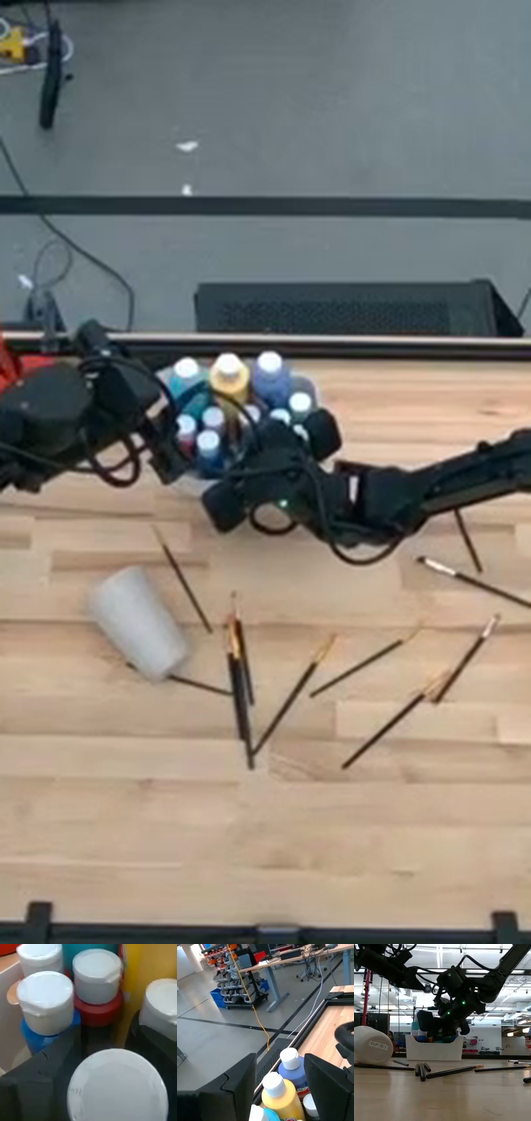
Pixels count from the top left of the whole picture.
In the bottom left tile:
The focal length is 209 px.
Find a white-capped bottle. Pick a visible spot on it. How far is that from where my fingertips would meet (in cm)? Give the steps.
Where the fingertips would meet: pixel (112, 1041), depth ~ 10.9 cm
White-capped bottle: pixel (116, 1085), depth ~ 6.5 cm
Forward = object depth - fingertip depth = 6.5 - 10.9 = -4.4 cm
Right of the fingertips ~ -0.3 cm
Down from the fingertips ~ 0.7 cm
Total distance = sqrt(forward**2 + right**2 + down**2) = sqrt((-4.4)**2 + (-0.3)**2 + 0.7**2) = 4.5 cm
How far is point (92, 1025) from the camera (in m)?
0.128
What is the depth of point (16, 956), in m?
0.293
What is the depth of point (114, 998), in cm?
12.7
